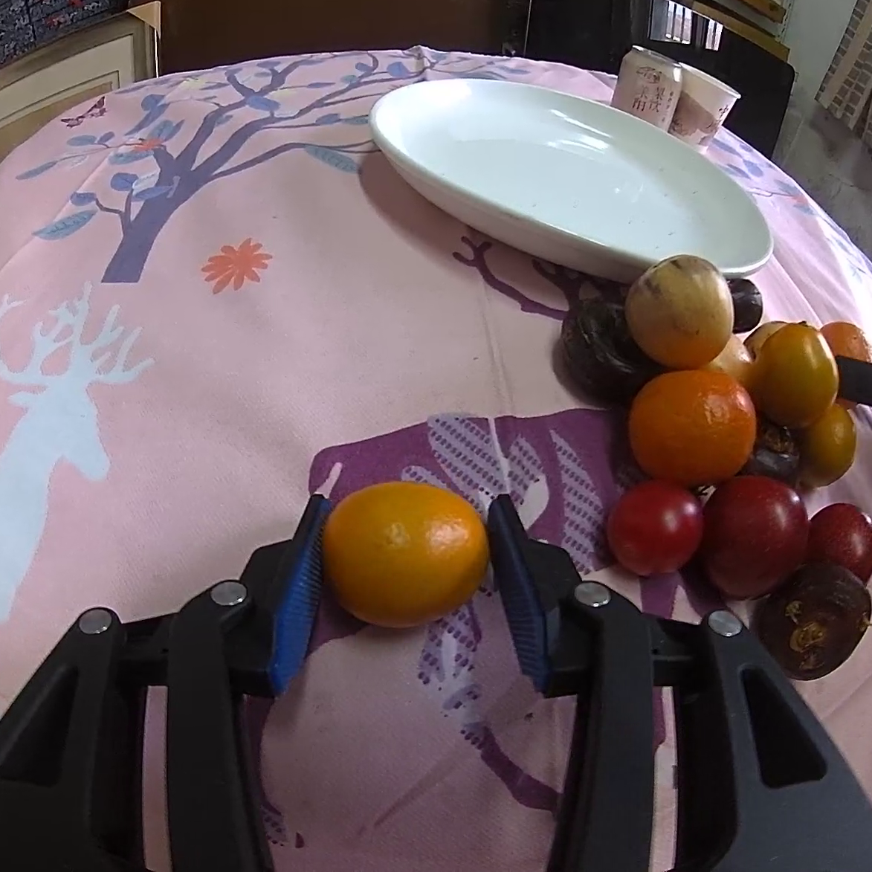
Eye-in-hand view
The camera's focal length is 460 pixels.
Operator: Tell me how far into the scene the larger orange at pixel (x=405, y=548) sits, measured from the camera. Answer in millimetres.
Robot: 94 mm
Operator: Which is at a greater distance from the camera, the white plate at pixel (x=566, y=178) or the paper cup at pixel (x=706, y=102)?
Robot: the paper cup
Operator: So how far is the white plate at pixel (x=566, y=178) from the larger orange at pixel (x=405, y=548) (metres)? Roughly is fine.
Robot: 0.25 m
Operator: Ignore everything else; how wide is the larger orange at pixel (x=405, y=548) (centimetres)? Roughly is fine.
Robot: 4 cm
